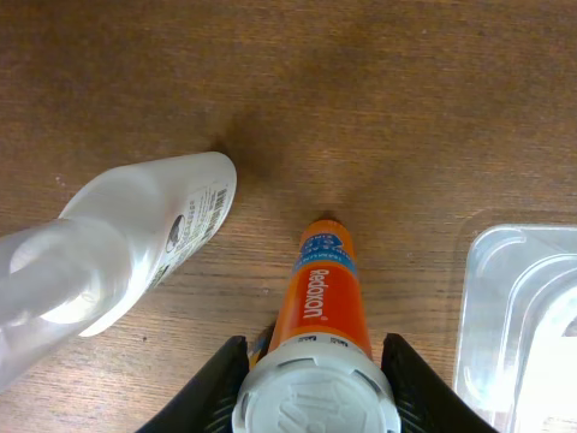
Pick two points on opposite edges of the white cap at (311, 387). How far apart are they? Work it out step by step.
Physical size ≈ 3.1 cm
Opposite edges: (242, 387), (390, 387)
Apparent size = 390 - 242 = 148 px
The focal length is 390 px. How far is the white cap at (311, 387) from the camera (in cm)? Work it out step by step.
Depth = focal length · physical size / apparent size = 390 · 3.1 / 148 = 8.2 cm
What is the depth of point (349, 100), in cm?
19.5
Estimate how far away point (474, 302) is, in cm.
21.2
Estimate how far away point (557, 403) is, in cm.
22.1
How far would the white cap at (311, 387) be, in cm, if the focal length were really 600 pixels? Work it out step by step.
Depth = focal length · physical size / apparent size = 600 · 3.1 / 148 = 12.6 cm
